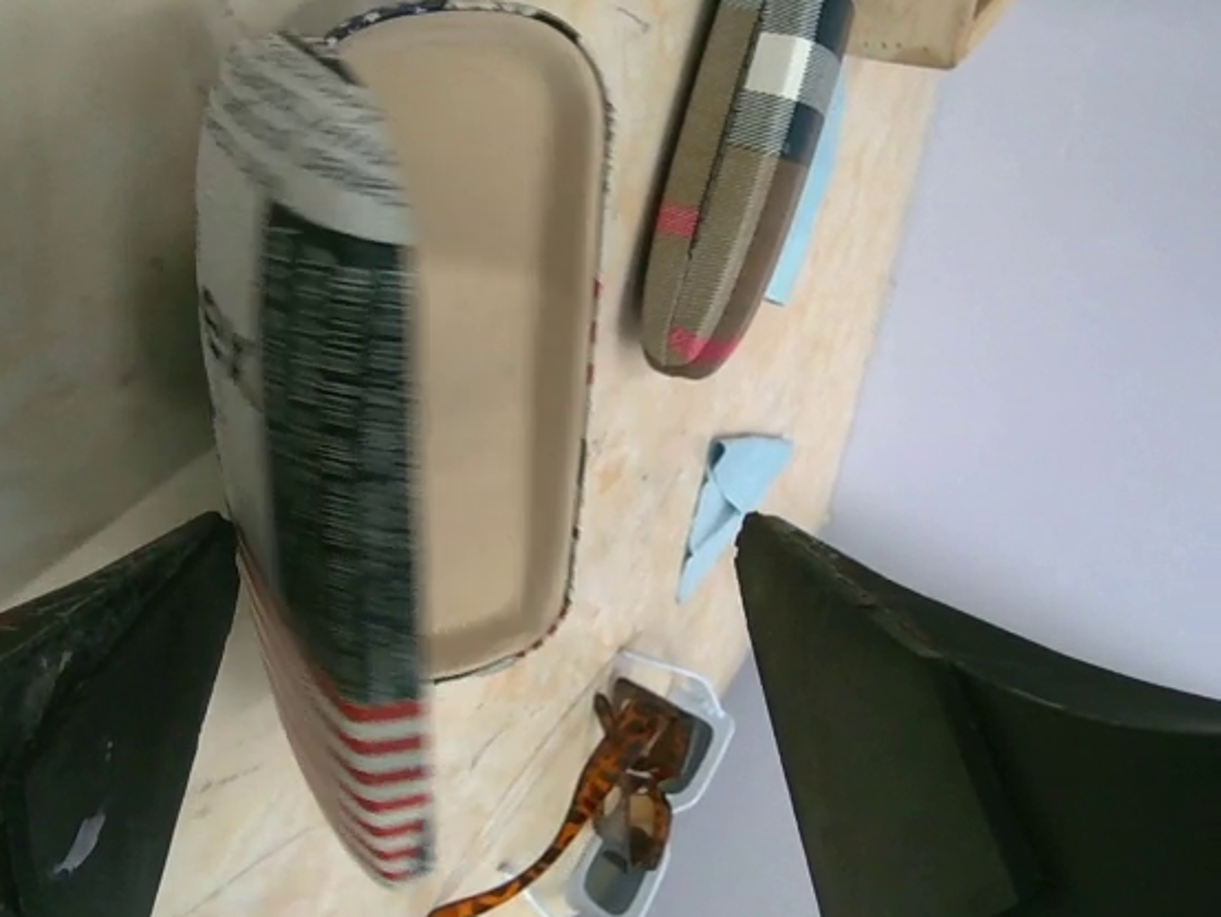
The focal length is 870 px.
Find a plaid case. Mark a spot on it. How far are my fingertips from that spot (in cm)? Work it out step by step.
Where the fingertips would meet: pixel (493, 528), depth ≈ 14.9 cm
Plaid case: pixel (763, 89), depth ≈ 25.1 cm
Forward = object depth − fingertip depth = 25.1 − 14.9 = 10.2 cm
Right of the fingertips ≈ 7.6 cm
Down from the fingertips ≈ -11.4 cm
Total distance = √(forward² + right² + down²) = √(10.2² + 7.6² + (-11.4)²) = 17.1 cm
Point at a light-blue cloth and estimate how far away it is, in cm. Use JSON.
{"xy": [743, 464], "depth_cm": 48.6}
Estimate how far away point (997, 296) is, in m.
0.64
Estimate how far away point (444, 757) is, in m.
0.30
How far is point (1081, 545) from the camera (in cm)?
71.6
